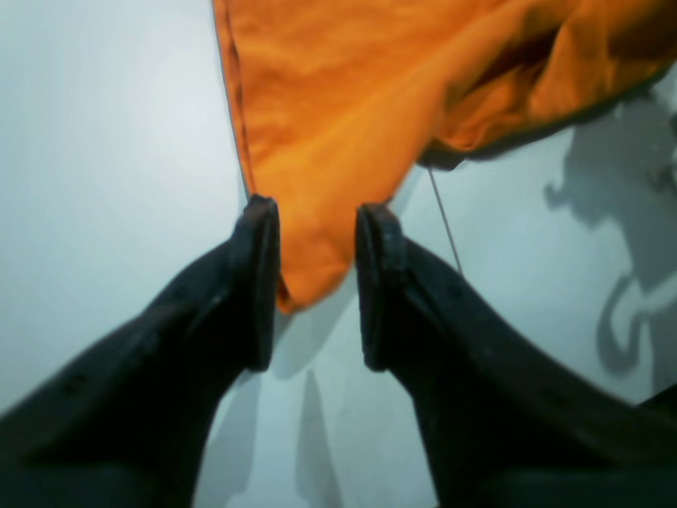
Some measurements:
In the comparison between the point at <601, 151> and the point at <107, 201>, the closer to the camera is the point at <107, 201>.
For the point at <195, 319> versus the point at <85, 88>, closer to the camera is the point at <195, 319>.
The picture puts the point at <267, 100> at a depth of 207 mm.
